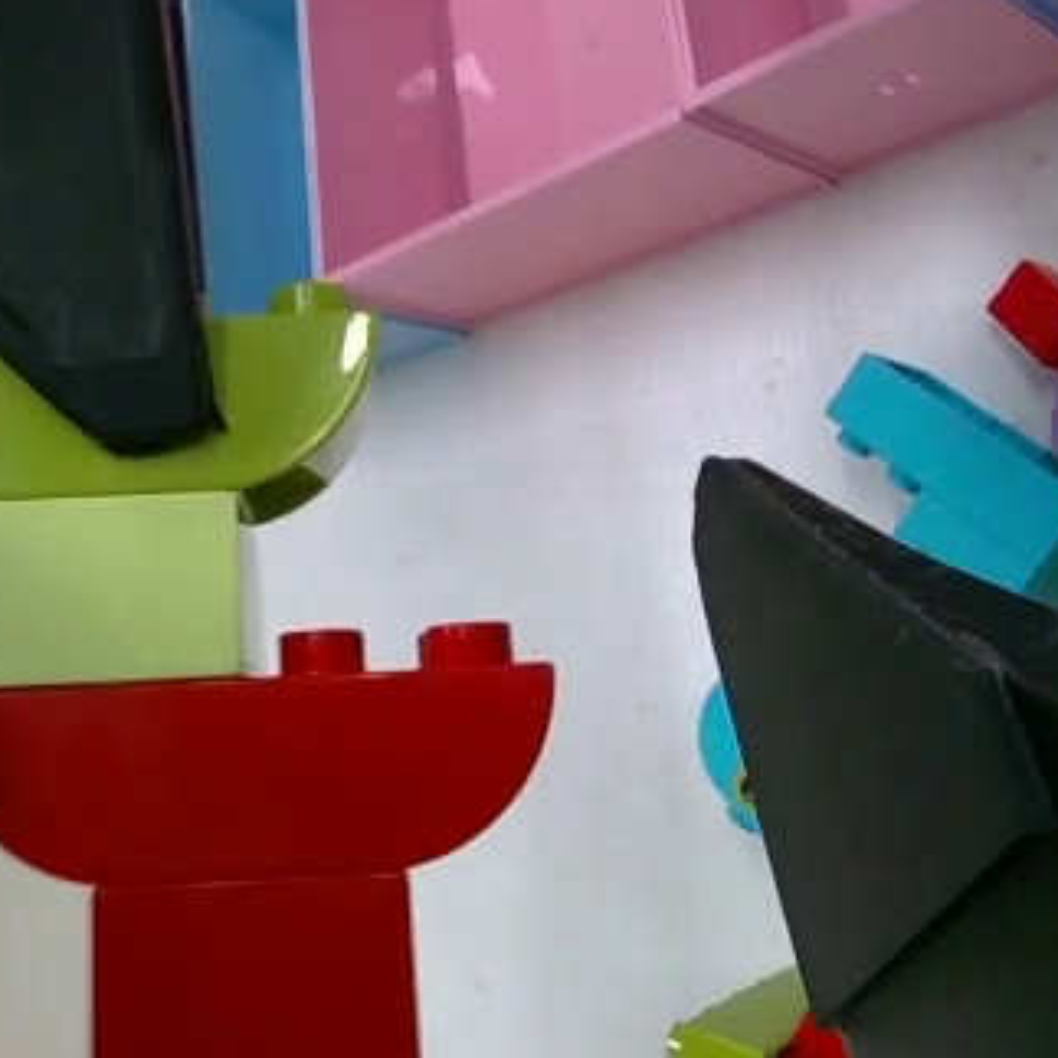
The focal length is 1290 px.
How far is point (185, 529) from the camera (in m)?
0.129
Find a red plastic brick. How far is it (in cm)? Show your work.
Position in the image: (230, 984)
Opposite edges: (95, 995), (412, 979)
Apparent size = sqrt((412 - 95)^2 + (995 - 979)^2) = 317 px
Real size ≈ 2.9 cm
Distance from the camera = focal length * real size / apparent size = 1290 * 2.9 / 317 = 11.8 cm
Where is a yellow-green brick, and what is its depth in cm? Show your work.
Position in the image: (99, 591)
Opposite edges: (87, 498), (94, 681)
Apparent size = sqrt((94 - 87)^2 + (681 - 498)^2) = 183 px
Real size ≈ 1.8 cm
Distance from the camera = focal length * real size / apparent size = 1290 * 1.8 / 183 = 12.7 cm
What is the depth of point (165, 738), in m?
0.119
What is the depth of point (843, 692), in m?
0.105
